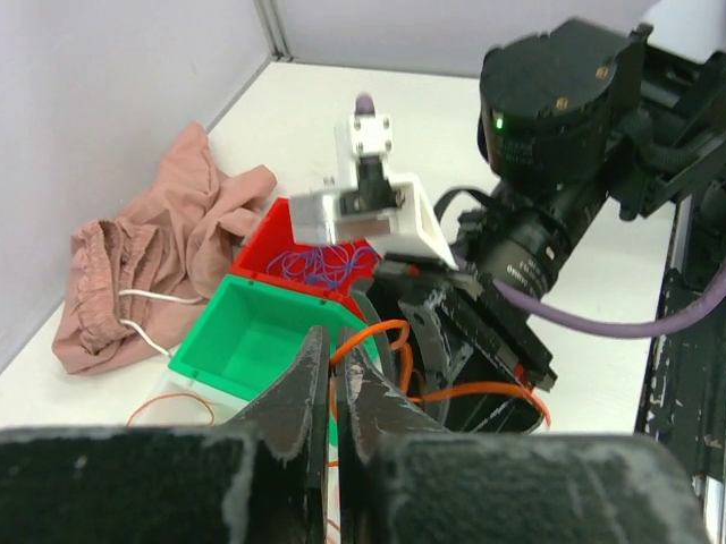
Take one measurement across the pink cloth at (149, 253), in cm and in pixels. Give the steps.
True size: about 34.7 cm
Endpoints: (71, 373), (211, 160)
Apparent size = sqrt((211 - 71)^2 + (373 - 160)^2) = 255 px
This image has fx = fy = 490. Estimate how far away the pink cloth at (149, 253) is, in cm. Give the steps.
Distance = focal length * true size / apparent size = 490 * 34.7 / 255 = 66.7 cm
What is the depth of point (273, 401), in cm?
8.8
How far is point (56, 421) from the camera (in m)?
0.568
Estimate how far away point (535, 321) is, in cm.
51.5
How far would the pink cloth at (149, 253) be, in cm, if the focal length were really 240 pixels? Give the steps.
Distance = focal length * true size / apparent size = 240 * 34.7 / 255 = 32.7 cm
